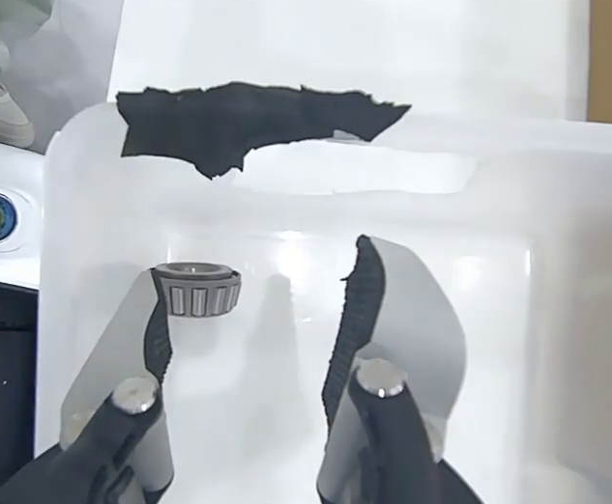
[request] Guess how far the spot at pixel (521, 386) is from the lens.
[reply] 21.6 centimetres
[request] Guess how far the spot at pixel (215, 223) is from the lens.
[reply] 20.2 centimetres
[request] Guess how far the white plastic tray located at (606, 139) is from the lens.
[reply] 12.5 centimetres
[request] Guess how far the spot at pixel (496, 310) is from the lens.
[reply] 21.7 centimetres
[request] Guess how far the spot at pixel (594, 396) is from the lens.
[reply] 18.4 centimetres
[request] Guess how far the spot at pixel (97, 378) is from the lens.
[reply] 8.6 centimetres
